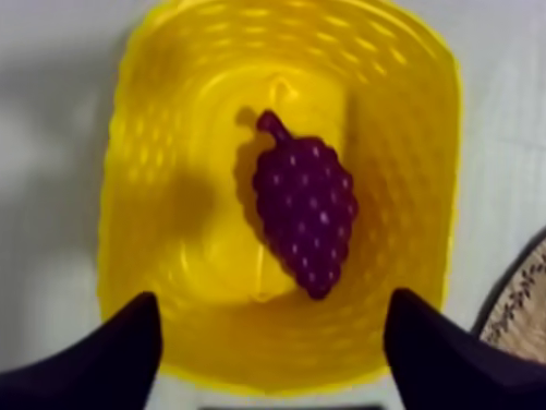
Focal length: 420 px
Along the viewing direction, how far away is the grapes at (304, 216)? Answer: 26.6 cm
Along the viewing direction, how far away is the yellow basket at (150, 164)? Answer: 26.6 cm
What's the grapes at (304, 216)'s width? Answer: 6.5 cm
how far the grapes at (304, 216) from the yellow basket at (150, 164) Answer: 10.4 cm
